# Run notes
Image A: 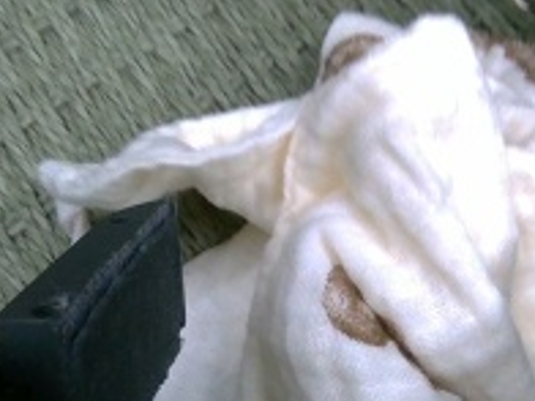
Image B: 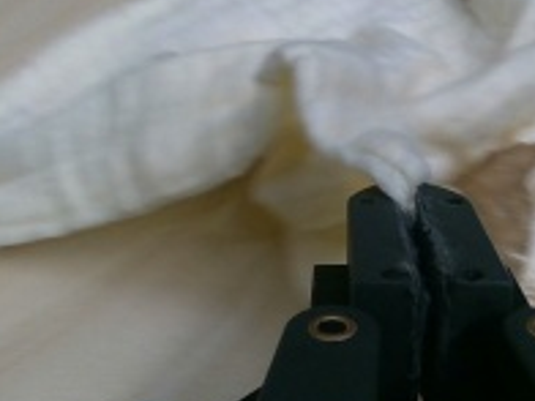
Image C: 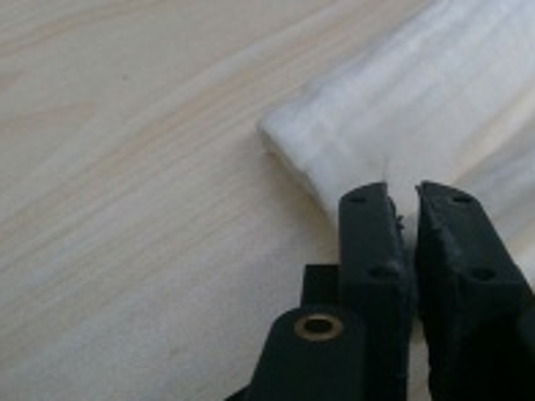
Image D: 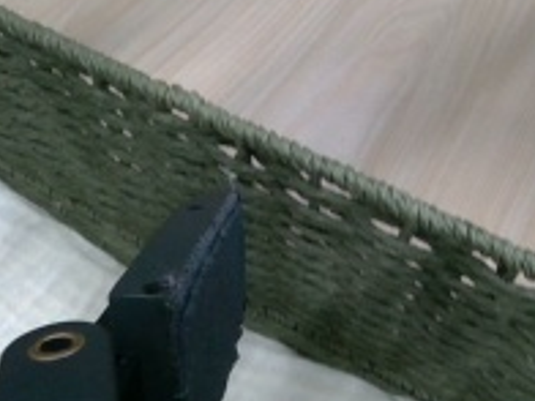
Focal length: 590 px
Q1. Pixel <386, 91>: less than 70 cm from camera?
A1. yep

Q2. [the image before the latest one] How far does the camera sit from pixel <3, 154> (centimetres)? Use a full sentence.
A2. The range from the camera to pixel <3, 154> is 15.1 cm.

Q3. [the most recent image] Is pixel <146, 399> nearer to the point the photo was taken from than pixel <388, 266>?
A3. yep

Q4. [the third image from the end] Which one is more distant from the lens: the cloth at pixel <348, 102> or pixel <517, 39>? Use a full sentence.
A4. Between pixel <517, 39> and the cloth at pixel <348, 102>, the one that lies farther from the camera is pixel <517, 39>.

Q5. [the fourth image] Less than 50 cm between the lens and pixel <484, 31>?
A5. yep

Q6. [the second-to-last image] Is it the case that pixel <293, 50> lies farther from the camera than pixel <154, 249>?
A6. yep

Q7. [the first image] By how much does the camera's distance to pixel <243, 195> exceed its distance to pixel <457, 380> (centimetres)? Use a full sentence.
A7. The offset in depth of pixel <243, 195> relative to pixel <457, 380> is 3.1 cm.

